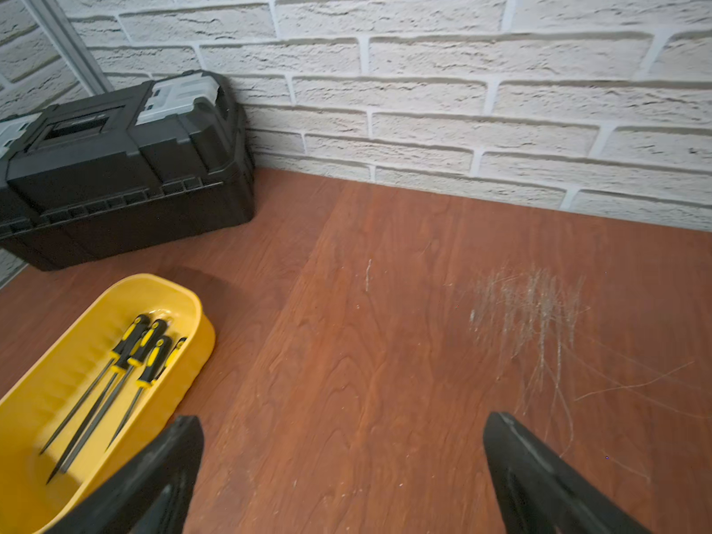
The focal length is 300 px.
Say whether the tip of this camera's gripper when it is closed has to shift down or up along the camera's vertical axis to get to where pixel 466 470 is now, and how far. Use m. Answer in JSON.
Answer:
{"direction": "down", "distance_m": 0.129}

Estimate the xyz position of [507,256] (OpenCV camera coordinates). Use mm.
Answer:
(210, -14, 425)

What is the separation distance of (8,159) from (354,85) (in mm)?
491

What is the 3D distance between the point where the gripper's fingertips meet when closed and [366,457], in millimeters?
243

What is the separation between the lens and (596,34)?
12.51 inches

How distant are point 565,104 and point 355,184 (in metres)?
0.317

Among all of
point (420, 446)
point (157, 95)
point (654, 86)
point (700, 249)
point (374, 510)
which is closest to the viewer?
point (374, 510)

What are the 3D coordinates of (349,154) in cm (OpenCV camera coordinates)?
(-1.4, -18.7, 53.2)

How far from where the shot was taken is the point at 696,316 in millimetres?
355

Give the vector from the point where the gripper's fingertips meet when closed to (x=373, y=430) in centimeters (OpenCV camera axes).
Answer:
(2.0, 10.9, 22.0)

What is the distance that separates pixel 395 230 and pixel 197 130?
315mm

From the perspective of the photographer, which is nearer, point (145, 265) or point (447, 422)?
point (447, 422)

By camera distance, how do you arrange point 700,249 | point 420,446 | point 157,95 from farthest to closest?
point 157,95, point 700,249, point 420,446

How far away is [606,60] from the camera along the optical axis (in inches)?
12.96

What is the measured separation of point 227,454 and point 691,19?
1.991 ft

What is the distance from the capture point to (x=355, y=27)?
15.72 inches

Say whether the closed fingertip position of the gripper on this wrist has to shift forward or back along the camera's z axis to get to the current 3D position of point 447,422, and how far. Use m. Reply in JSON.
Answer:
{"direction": "forward", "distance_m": 0.217}

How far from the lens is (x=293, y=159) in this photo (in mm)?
587

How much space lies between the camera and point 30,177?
1.264 ft

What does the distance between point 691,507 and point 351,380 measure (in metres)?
0.306

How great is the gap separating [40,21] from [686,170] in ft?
3.470

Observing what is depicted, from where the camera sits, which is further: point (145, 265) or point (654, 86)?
point (145, 265)

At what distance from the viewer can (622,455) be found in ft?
0.945

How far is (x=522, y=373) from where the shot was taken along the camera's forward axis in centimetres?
33.4

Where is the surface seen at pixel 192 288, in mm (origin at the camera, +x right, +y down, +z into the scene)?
(-252, 30, 451)

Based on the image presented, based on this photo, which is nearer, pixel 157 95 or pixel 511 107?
pixel 511 107

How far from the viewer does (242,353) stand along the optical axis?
1.251 ft
